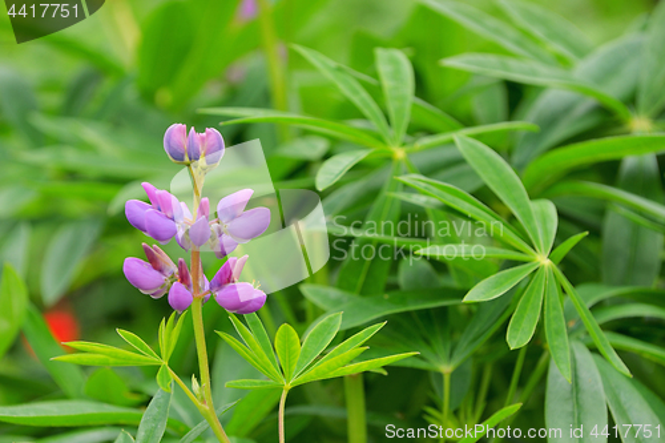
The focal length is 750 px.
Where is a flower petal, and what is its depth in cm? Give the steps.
Position in the image: (249, 225)
Opposite edges: (232, 236), (269, 212)
Span in pixels = sqrt((269 - 232)^2 + (236 - 212)^2) = 44 px
Physical span: about 1.2 cm
Distance = focal length * physical span / span in pixels = 750 * 1.2 / 44 = 20.5 cm
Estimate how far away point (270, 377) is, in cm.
22.4
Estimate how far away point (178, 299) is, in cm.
20.0
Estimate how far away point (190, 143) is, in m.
0.209
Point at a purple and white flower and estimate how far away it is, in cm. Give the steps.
Position in the image: (236, 289)
Opposite edges: (221, 268), (252, 311)
Span in pixels = sqrt((252 - 221)^2 + (311 - 268)^2) = 53 px
Physical span: about 1.5 cm
Distance = focal length * physical span / span in pixels = 750 * 1.5 / 53 = 21.2 cm
